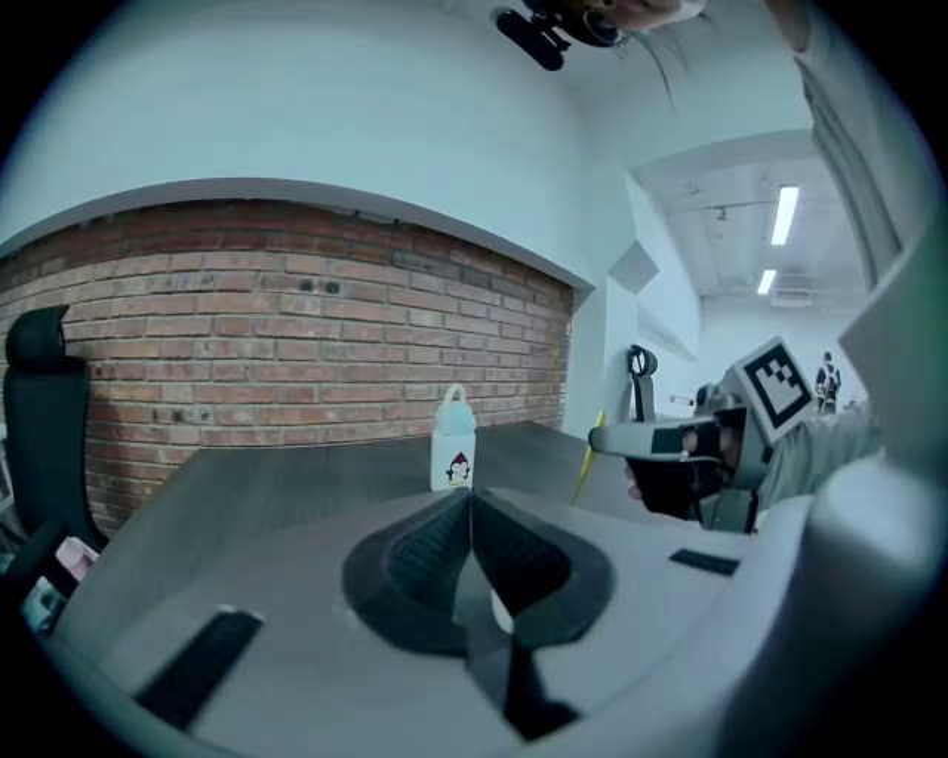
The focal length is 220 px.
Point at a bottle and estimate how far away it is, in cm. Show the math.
Position in the image: (454, 444)
Edges: (431, 436), (474, 438)
Span in pixels = sqrt((474 - 431)**2 + (438 - 436)**2) = 43 px
Real span ~ 7.9 cm
Distance from the camera = focal length * real span / span in pixels = 220 * 7.9 / 43 = 40.4 cm
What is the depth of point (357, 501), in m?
0.357
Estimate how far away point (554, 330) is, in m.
1.017
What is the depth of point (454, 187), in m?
0.530
